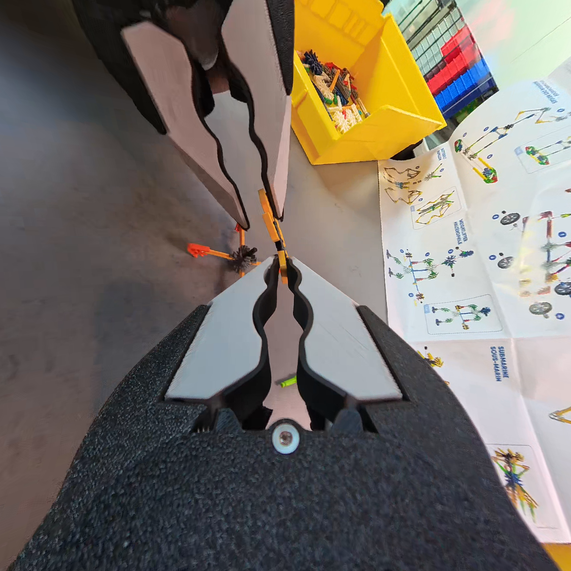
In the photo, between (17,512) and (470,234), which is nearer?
(17,512)

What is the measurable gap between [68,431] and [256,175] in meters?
0.232

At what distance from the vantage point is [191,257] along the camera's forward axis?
17.4 cm

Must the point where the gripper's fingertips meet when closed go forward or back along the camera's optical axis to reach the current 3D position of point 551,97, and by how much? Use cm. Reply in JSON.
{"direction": "forward", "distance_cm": 16.8}

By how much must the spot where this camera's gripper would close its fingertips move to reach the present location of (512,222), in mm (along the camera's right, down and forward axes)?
(279, -63, 142)

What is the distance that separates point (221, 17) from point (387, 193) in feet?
1.218

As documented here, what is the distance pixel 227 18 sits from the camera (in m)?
0.109

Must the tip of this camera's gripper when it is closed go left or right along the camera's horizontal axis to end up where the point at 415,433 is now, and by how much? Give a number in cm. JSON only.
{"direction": "right", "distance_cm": 3.1}

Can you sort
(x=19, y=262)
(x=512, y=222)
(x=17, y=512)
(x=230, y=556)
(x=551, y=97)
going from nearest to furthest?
(x=230, y=556) < (x=17, y=512) < (x=19, y=262) < (x=512, y=222) < (x=551, y=97)

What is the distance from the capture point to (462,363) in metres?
0.289

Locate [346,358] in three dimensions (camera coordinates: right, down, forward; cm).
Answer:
(1.9, 2.3, 7.5)

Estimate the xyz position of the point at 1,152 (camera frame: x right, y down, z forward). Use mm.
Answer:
(-151, -71, 127)

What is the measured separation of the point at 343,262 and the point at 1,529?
292 mm

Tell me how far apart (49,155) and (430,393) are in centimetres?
21.9

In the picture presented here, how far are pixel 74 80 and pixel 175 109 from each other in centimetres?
11.0

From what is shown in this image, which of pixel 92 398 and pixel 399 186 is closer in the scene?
pixel 92 398

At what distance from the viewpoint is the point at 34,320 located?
0.381 ft

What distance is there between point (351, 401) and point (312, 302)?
0.139ft

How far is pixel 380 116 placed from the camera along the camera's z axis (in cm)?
24.4

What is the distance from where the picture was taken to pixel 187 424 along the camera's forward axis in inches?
2.28

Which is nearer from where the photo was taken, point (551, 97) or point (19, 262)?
point (19, 262)

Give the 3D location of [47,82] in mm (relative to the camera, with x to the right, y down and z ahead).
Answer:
(-150, -128, 151)

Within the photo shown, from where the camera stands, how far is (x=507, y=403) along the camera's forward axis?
0.869ft

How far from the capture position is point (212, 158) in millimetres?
130

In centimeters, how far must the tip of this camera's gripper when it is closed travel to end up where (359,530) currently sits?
12.6

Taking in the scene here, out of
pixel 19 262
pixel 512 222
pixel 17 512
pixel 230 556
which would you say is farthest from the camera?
pixel 512 222

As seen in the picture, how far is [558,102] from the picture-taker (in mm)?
313
